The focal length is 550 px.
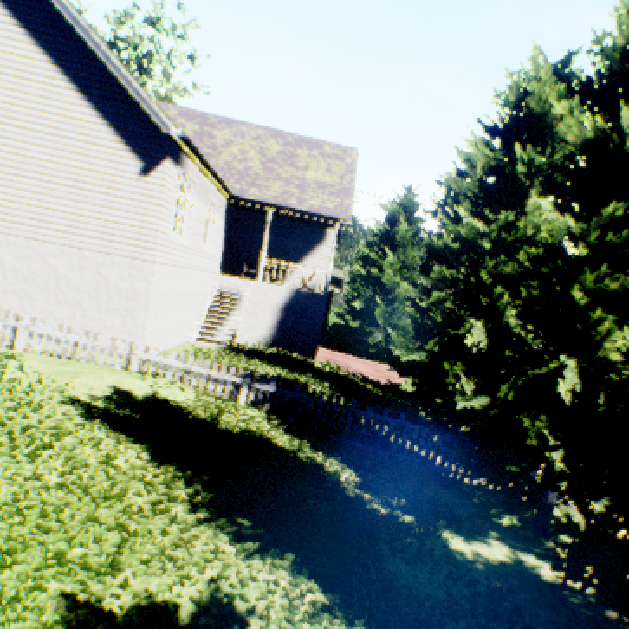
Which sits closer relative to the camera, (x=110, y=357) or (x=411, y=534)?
(x=411, y=534)

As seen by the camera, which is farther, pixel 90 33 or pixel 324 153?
pixel 324 153

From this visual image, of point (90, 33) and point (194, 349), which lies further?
point (194, 349)

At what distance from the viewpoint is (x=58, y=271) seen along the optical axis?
52.7 feet

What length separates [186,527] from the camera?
7.03 m

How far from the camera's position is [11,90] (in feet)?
52.1

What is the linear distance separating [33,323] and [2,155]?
4.69 metres

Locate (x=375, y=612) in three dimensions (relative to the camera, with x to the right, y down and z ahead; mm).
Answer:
(763, 3732, 6470)

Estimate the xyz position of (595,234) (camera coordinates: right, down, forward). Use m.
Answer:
(4.82, -1.34, 9.11)

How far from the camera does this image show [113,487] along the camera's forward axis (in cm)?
766

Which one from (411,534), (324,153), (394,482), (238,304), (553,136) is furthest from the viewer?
(324,153)

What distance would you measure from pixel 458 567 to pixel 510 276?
28.3 ft

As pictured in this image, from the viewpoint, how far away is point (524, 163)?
47.7 feet

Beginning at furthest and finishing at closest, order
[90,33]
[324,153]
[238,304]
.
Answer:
[324,153]
[238,304]
[90,33]

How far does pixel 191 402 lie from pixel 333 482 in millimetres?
4253

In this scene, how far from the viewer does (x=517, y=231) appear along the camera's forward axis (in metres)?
14.0

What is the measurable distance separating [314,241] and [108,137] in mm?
13657

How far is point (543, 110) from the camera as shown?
47.5 feet

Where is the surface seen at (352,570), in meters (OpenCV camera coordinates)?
(0.54, 3.54, 7.24)

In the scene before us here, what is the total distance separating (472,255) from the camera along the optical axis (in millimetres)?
14824

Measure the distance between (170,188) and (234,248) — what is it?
1192 cm

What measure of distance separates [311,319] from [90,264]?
11704mm

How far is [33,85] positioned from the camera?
15.9 meters
